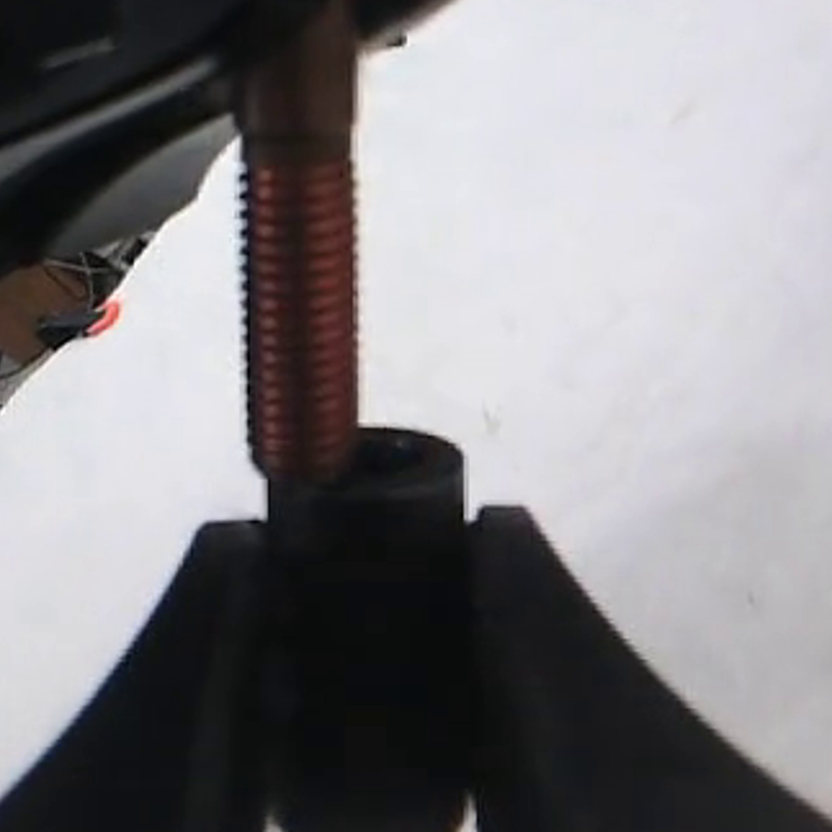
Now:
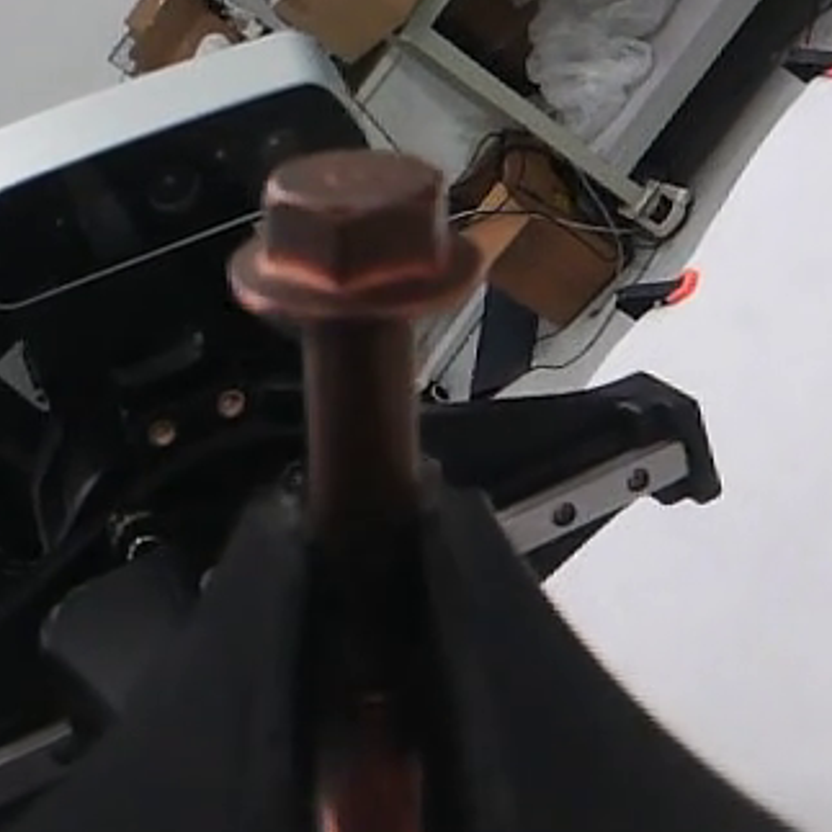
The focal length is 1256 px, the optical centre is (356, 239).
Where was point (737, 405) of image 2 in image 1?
[142, 437]
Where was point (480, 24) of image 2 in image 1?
out of view
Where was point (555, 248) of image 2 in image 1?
[28, 288]
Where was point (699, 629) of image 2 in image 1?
[71, 669]
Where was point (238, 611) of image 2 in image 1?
on the gripper
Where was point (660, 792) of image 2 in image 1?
on the gripper
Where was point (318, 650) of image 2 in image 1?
on the gripper
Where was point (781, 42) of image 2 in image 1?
hidden
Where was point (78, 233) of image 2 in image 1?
moved
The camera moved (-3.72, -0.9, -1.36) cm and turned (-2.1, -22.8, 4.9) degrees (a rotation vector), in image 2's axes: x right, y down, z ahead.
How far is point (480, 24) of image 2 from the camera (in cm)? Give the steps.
Match in image 1: out of view, so can't triangulate
Depth by eye ≈ 234.4 cm
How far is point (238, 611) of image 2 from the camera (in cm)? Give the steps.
Match in image 1: it moves with the camera, so can't triangulate
Depth by eye ≈ 9.8 cm
